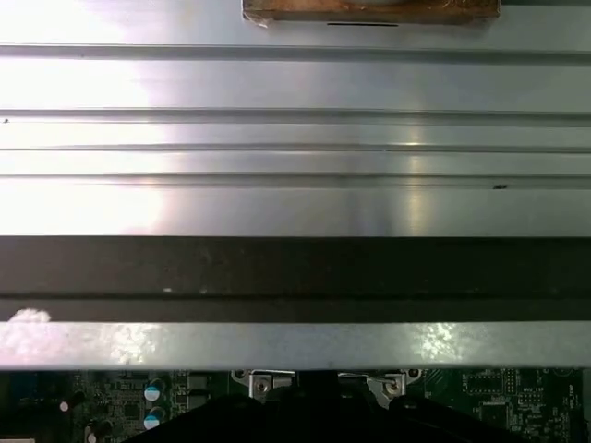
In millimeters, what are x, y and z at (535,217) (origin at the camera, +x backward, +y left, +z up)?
(-233, -155, 5)

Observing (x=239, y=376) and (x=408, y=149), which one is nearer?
(x=239, y=376)

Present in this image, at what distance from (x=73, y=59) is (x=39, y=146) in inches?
2.26

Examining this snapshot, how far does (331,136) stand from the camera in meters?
0.23

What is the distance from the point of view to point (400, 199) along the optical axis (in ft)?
0.76

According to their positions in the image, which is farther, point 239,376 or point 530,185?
point 530,185

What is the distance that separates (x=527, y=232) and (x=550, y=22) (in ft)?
0.44

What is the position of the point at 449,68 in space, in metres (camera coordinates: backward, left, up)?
(-0.230, -0.098, 0.099)

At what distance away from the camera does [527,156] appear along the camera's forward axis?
0.770 feet

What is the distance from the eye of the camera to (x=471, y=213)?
23.2cm

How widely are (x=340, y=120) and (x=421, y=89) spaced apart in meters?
0.06

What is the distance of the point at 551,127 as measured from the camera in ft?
0.77

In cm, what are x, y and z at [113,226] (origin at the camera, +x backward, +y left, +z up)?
(-22.6, 11.2, -0.1)

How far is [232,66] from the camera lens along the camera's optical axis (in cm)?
22.6

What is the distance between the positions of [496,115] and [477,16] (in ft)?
0.20

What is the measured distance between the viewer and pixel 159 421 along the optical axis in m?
0.19

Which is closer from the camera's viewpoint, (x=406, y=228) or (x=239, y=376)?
(x=239, y=376)

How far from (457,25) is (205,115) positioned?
169mm

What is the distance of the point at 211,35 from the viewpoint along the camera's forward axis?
22.5 cm

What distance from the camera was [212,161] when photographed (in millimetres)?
228

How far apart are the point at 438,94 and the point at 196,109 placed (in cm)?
15.1
